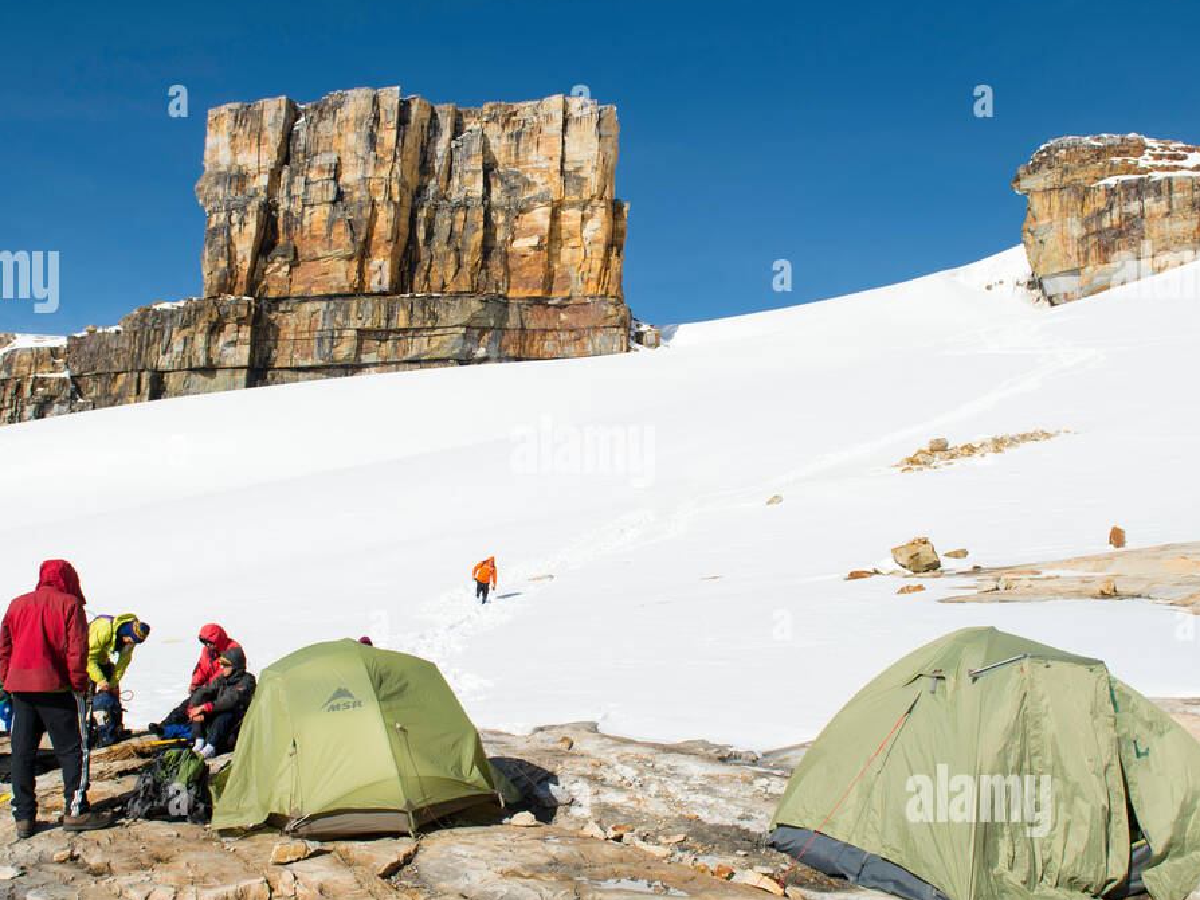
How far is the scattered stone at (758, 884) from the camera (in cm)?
595.7
